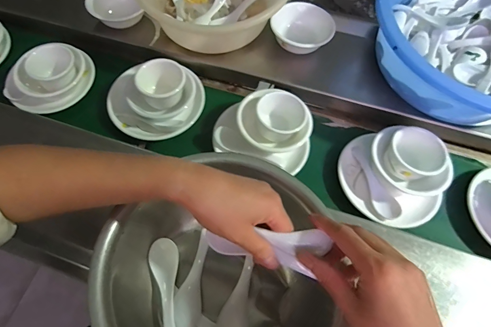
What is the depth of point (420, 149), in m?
0.45
